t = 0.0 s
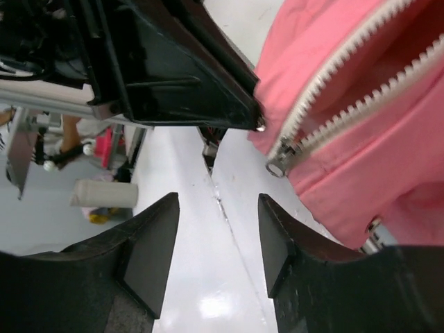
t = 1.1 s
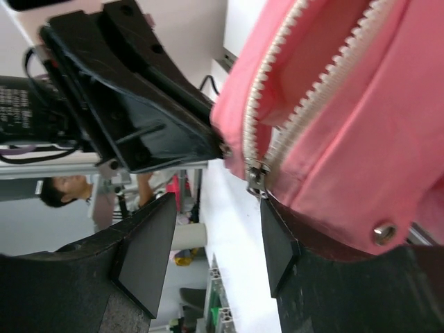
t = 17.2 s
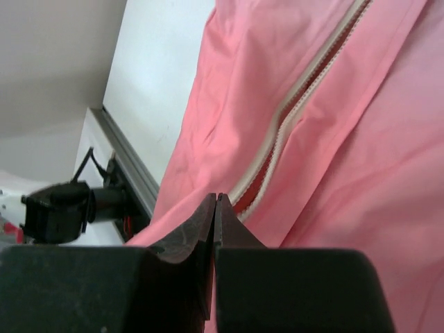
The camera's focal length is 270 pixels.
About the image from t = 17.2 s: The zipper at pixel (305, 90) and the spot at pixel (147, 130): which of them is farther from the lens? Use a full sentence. Out of the zipper at pixel (305, 90) and the spot at pixel (147, 130), the one further from the camera is the spot at pixel (147, 130).
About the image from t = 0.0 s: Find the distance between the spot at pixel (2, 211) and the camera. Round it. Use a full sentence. Looking through the camera, the spot at pixel (2, 211) is about 72 in away.
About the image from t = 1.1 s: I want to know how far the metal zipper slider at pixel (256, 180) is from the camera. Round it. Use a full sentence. In camera coordinates, the metal zipper slider at pixel (256, 180) has a depth of 5 in.
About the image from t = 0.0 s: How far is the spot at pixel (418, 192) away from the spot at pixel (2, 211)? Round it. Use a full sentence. The spot at pixel (2, 211) lies at a distance from the spot at pixel (418, 192) of about 93 in.
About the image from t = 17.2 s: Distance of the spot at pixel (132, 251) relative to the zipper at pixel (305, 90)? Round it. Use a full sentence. The vector from the zipper at pixel (305, 90) to the spot at pixel (132, 251) has a length of 9 in.
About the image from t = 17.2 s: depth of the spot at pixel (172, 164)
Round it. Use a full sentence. The spot at pixel (172, 164) has a depth from the camera of 14 in.
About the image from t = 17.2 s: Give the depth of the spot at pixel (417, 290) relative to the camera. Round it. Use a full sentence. The spot at pixel (417, 290) is at a depth of 7 in.
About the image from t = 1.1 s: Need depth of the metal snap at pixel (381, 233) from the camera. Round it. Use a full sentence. From the lens, the metal snap at pixel (381, 233) is about 4 in away.
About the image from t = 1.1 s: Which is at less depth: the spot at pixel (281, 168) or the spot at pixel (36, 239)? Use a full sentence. The spot at pixel (281, 168) and the spot at pixel (36, 239) differ in depth, and the closer of them is the spot at pixel (281, 168).
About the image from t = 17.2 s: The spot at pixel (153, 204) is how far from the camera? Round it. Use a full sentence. The camera depth at the spot at pixel (153, 204) is 17 in.
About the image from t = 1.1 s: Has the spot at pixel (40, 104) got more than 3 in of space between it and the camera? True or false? True.
